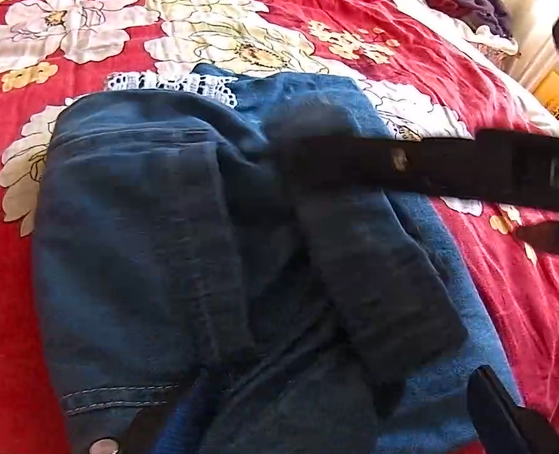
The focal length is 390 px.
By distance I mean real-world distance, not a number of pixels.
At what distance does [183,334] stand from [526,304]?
200 mm

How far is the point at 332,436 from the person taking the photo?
106mm

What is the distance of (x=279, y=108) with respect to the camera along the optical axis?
20.4 cm

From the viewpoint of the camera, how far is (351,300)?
0.117 metres

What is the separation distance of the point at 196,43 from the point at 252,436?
0.922 feet

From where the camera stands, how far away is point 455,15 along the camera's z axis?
1.314 meters

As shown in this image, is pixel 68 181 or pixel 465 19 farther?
pixel 465 19

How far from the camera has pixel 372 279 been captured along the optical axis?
0.117 metres

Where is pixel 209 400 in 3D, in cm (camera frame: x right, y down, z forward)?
(-2.1, 4.8, 10.1)

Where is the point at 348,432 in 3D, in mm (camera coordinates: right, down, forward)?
(21, 65, 108)

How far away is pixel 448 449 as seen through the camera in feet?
0.407

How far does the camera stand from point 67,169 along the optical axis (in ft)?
0.410

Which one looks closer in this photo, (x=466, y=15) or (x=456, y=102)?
(x=456, y=102)

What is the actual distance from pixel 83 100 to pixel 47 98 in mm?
87

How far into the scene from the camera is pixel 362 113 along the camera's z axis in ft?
0.762

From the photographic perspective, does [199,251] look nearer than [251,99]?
Yes

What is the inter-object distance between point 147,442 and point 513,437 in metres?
0.084

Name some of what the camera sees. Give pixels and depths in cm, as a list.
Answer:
- pants (215, 250): 11.9 cm
